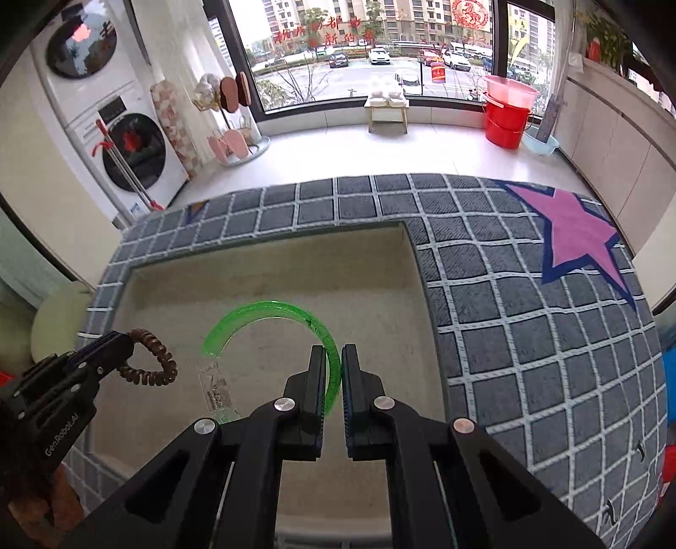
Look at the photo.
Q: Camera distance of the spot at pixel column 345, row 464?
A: roughly 13.5cm
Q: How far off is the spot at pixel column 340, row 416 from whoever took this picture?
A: roughly 15.3cm
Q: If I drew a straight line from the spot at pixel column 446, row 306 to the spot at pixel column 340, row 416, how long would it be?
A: roughly 11.1cm
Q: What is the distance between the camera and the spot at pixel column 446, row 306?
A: roughly 18.4cm
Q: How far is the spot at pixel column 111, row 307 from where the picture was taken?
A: roughly 24.9cm
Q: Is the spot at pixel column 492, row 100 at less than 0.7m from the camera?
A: no
